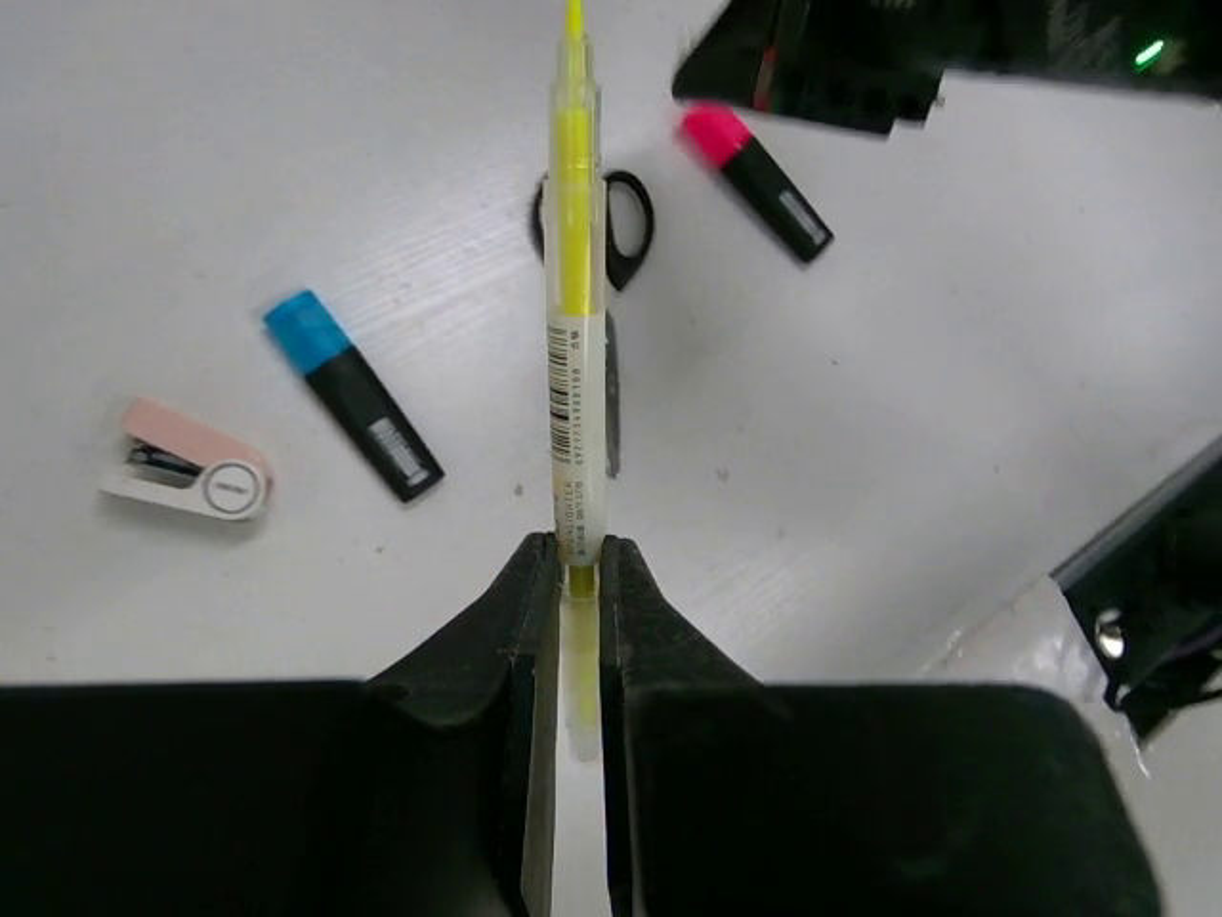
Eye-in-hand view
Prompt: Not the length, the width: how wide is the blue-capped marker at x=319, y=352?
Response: It measures about 2.5 cm.

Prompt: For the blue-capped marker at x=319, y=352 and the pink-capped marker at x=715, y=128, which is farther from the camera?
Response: The pink-capped marker, it's more distant.

